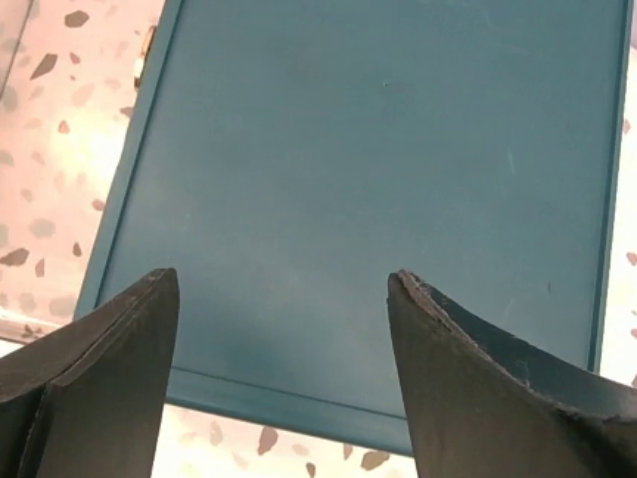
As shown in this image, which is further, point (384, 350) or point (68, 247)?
point (68, 247)

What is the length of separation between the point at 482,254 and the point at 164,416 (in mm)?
247

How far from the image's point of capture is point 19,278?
1.307 feet

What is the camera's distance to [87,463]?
0.272 feet

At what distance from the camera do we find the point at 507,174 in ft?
0.908

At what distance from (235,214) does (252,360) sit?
0.065 m

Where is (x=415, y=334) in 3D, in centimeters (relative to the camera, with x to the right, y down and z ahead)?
(2.0, 1.9, 12.2)

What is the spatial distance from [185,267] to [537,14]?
0.214 meters

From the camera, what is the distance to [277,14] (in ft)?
0.910

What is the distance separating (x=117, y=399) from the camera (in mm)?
96

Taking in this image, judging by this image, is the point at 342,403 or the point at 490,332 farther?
the point at 342,403

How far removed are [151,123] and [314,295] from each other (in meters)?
0.109

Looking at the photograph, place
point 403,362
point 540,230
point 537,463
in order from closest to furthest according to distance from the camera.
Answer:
point 537,463 < point 403,362 < point 540,230

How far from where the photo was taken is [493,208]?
0.273 metres

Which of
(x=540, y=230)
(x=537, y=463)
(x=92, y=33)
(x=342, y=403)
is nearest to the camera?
(x=537, y=463)

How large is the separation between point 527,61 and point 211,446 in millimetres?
308

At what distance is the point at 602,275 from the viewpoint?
0.273 m

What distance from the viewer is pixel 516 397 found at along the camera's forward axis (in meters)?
0.071

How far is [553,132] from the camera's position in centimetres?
28.2

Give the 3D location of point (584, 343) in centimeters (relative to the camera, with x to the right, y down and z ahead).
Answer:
(11.9, 4.6, 26.8)

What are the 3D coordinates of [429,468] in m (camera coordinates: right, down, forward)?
(0.021, 0.043, 0.111)

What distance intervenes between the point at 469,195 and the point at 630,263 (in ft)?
0.794

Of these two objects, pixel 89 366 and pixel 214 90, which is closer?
pixel 89 366
